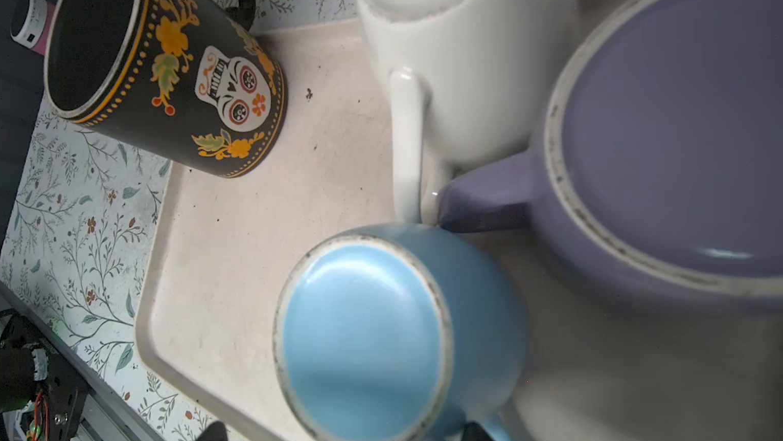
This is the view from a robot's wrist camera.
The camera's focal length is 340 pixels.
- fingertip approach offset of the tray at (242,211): 0.192 m
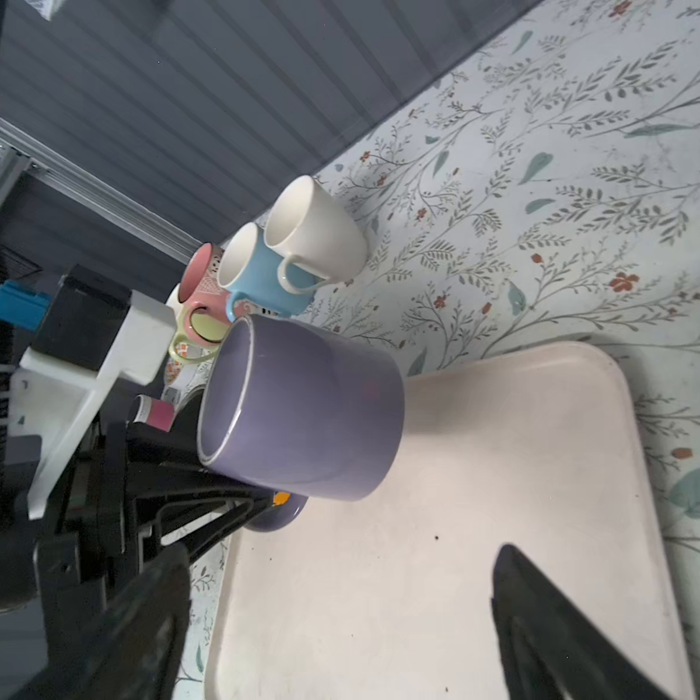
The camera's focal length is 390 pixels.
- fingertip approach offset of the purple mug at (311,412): 0.089 m
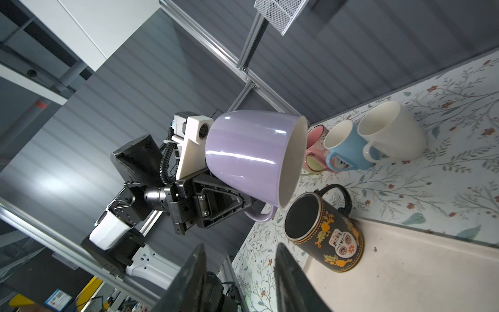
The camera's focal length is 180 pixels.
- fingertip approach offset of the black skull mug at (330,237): 0.149 m
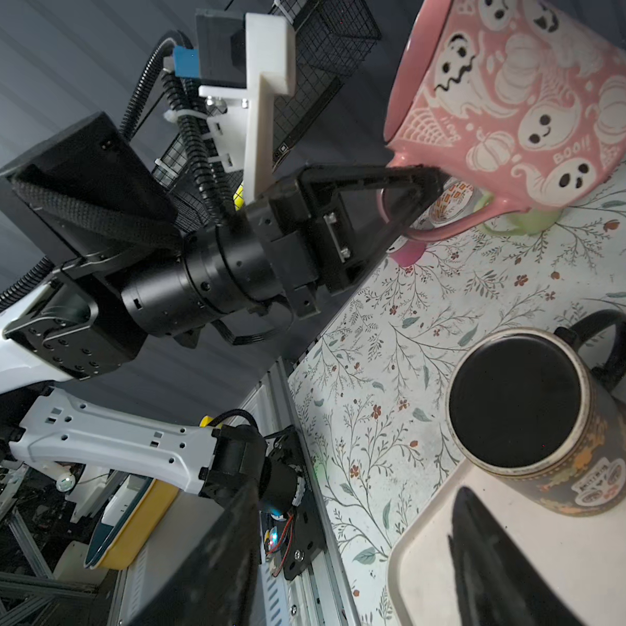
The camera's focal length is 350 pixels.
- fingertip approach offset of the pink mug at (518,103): 0.125 m
